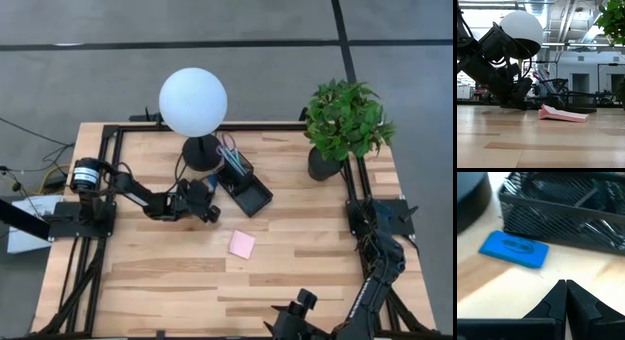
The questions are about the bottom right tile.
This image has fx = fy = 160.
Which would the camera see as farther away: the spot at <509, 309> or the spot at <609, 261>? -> spot at <609, 261>
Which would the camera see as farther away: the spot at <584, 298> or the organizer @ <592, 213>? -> organizer @ <592, 213>
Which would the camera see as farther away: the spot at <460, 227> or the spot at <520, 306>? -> spot at <460, 227>
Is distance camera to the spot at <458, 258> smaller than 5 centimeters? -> no
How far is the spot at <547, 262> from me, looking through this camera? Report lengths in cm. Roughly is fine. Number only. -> 13
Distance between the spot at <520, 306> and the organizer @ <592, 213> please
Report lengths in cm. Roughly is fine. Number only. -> 8
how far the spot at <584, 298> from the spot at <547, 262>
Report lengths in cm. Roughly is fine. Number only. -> 5
